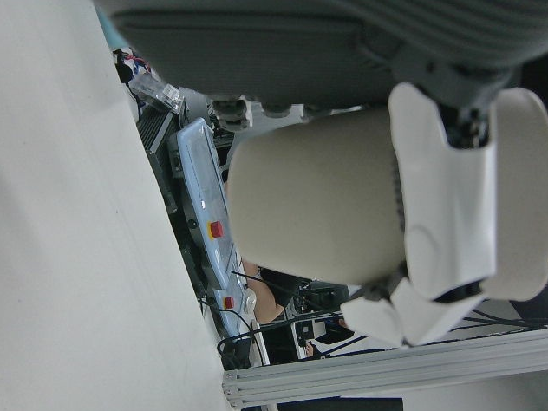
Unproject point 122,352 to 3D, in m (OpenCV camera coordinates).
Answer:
(-0.148, 0.144, 0.392)

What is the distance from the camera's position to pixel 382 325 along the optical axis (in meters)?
0.112

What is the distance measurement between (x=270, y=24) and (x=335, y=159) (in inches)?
1.80

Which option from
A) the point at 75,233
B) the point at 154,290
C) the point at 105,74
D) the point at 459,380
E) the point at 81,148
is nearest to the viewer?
the point at 75,233

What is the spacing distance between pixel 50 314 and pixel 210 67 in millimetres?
288

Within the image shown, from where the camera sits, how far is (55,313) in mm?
308

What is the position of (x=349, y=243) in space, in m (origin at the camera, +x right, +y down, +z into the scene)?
(0.021, 0.010, 0.110)

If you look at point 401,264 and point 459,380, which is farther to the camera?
point 459,380

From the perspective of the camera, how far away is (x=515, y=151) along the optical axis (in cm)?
9.8

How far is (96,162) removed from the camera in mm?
402

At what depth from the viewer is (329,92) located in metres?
0.095

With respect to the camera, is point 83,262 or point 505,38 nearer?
point 505,38

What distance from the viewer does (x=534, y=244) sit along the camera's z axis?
98mm

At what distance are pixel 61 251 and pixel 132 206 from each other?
0.141 meters

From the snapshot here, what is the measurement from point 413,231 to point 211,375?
2.036 feet

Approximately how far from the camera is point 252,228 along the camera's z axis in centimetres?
12.4

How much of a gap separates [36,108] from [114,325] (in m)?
0.208

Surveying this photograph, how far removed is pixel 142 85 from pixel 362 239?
2.261ft

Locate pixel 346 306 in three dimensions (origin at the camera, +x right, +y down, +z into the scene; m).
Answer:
(0.023, 0.032, 0.125)

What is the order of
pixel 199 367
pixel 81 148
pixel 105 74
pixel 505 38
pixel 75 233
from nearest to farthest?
pixel 505 38 → pixel 75 233 → pixel 81 148 → pixel 105 74 → pixel 199 367

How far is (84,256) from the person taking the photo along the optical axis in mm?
357

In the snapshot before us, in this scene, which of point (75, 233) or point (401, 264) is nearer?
point (401, 264)

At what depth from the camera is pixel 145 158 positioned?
52.0 cm
